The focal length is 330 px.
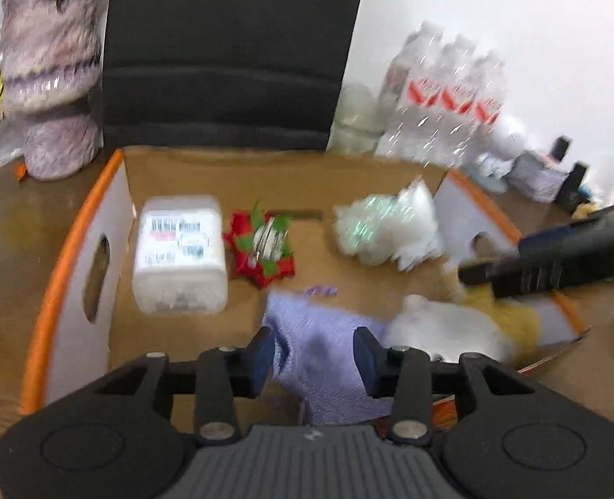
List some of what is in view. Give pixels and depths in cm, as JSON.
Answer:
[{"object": "white tub", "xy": [179, 253], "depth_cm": 20.5}, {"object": "cardboard box", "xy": [73, 239], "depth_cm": 15.4}, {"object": "purple cloth", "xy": [320, 354], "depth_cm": 20.3}]

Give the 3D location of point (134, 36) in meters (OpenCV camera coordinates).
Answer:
(-0.170, -0.209, 0.240)

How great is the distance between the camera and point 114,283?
211 mm

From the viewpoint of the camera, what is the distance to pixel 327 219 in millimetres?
331

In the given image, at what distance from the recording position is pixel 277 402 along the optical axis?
181mm

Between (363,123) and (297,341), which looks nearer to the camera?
(297,341)

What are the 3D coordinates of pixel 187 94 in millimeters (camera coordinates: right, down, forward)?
(-123, -159, 297)

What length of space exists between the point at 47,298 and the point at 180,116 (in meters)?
0.249

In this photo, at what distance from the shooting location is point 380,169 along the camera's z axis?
310mm

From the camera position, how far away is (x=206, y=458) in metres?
0.050

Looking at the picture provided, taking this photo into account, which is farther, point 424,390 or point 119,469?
point 424,390

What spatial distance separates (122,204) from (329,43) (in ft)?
0.807

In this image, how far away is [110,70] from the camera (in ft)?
0.836

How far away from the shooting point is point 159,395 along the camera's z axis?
0.076 m

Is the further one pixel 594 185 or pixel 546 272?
pixel 594 185

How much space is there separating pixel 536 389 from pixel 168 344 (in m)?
0.203

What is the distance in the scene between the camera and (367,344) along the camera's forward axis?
0.124 metres

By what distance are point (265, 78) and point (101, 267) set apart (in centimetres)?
23.6
